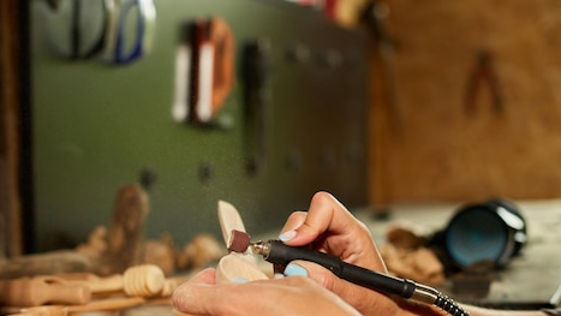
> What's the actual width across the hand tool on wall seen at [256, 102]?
0.05 m
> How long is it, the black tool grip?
0.15 m
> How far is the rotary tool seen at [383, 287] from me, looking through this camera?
1.30 m
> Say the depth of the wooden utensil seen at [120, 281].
1.57 m
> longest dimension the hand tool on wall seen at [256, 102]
0.24 m
